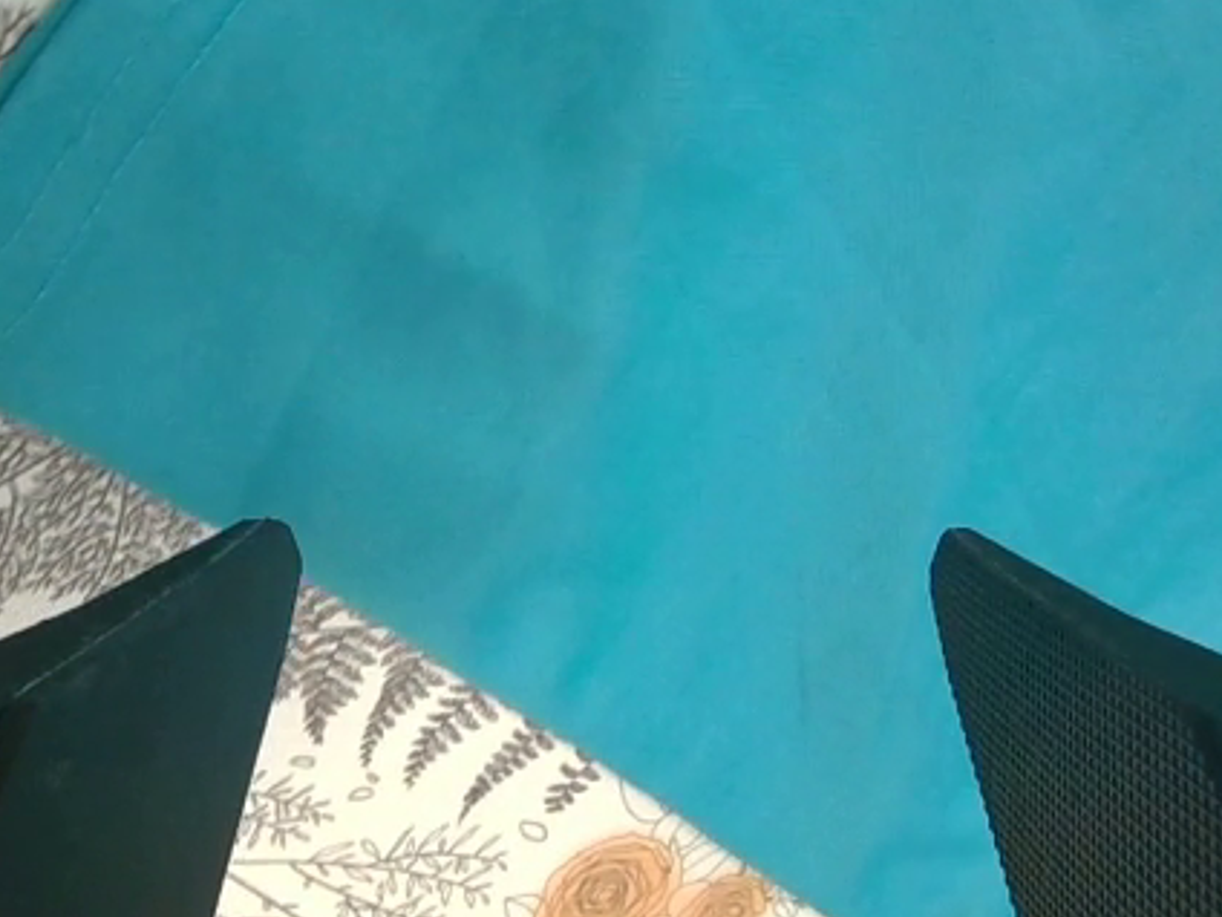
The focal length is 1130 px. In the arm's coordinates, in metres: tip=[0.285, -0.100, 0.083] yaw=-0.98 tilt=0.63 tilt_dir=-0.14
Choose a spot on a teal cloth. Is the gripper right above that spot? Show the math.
Teal cloth: pixel (626, 168)
Going straight down, the gripper lands at: (450, 376)
Gap right in the image: about 0.034 m
Gap up in the image: about 0.034 m
Image right, in the arm's axes = (cos(yaw), sin(yaw)) = (cos(-0.98), sin(-0.98)) = (0.557, -0.830)
Image up, in the arm's axes = (-sin(yaw), cos(yaw)) = (0.830, 0.557)
Move = gap right * image right + gap up * image up = 0.034 * (0.557, -0.830) + 0.034 * (0.830, 0.557) = (0.047, -0.009) m
Goal = tip + move = (0.285, -0.100) + (0.047, -0.009) = (0.332, -0.109) m
Length of the move = sqrt(0.047^2 + (-0.009)^2) = 0.048 m
Lined up (within 0.02 m)? 0.048 >= 0.02, so no
